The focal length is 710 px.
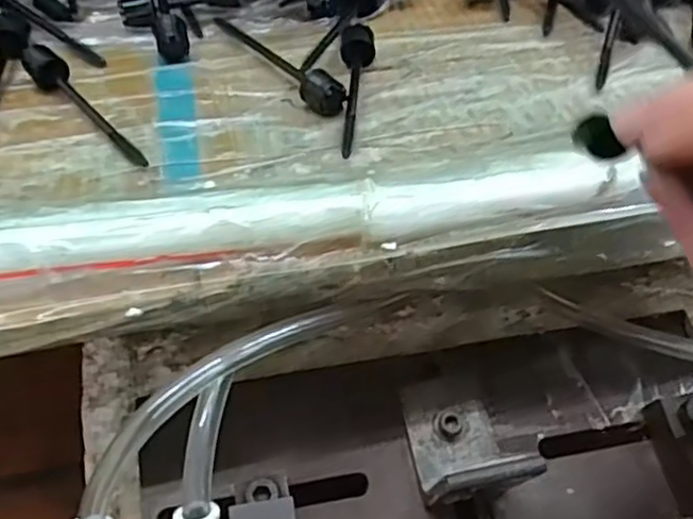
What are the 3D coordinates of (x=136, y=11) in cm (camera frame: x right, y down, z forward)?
(-9.8, -11.6, 33.0)

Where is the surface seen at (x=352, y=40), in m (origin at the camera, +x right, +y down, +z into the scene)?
(0.003, -0.098, 0.317)

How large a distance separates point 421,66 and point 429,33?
0.030m

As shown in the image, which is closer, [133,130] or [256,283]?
[256,283]

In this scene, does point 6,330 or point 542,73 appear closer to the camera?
point 6,330

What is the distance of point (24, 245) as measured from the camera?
0.220 m

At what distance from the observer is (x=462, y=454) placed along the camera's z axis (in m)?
0.286

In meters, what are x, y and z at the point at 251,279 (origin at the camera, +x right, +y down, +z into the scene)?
(-0.031, 0.006, 0.230)

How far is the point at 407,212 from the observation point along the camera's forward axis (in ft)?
0.770

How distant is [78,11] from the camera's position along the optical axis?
1.127ft

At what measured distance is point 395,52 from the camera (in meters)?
0.332

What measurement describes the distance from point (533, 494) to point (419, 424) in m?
0.054

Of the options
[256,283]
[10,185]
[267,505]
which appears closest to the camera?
[267,505]

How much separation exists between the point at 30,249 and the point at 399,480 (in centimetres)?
16.3

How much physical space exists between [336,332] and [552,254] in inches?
4.51

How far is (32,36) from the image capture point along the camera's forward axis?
0.324 m

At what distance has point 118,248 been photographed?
224mm

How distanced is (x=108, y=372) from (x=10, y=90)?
0.421 feet

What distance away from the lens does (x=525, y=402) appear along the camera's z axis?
0.303m

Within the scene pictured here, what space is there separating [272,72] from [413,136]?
0.076 metres

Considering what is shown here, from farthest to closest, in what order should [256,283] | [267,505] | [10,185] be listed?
[10,185] > [256,283] > [267,505]

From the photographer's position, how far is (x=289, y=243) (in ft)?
0.759

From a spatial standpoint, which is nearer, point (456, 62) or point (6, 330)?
point (6, 330)
